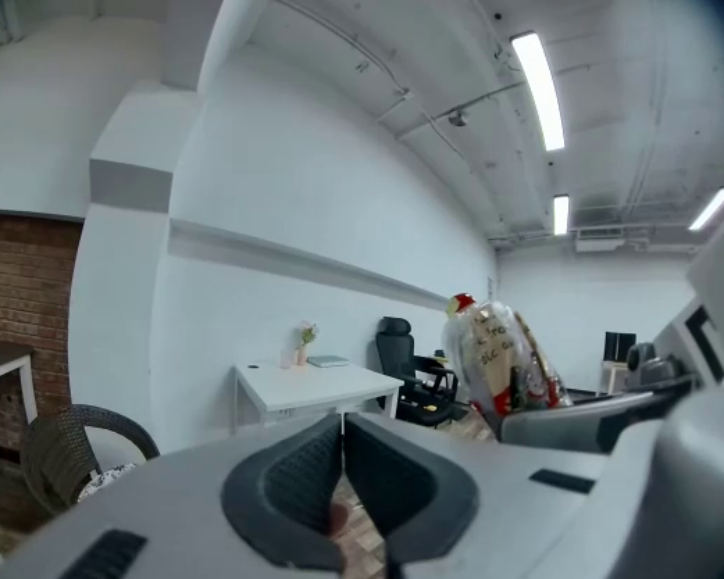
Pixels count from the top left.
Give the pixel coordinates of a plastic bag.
(500, 360)
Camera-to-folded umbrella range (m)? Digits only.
not in this picture
